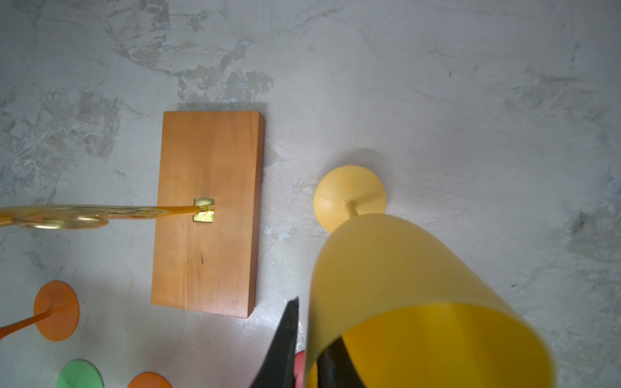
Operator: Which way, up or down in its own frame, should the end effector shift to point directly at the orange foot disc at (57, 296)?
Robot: down
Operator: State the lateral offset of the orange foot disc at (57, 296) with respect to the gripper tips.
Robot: left 34.0cm
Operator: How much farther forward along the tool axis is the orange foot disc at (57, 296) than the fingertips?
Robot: ~14.8cm
